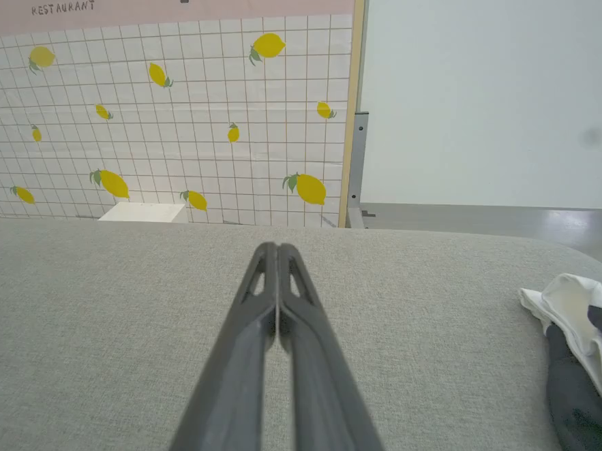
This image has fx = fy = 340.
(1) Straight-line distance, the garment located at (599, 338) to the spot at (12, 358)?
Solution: 43.2 centimetres
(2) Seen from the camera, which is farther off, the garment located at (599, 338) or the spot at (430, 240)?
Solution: the spot at (430, 240)
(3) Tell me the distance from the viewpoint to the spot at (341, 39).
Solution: 75.9 centimetres
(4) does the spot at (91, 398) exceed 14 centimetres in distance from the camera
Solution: yes
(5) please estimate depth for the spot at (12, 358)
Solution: 24.3 centimetres
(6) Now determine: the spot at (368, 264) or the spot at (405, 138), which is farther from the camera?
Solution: the spot at (405, 138)
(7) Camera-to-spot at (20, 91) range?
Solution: 84.2 centimetres
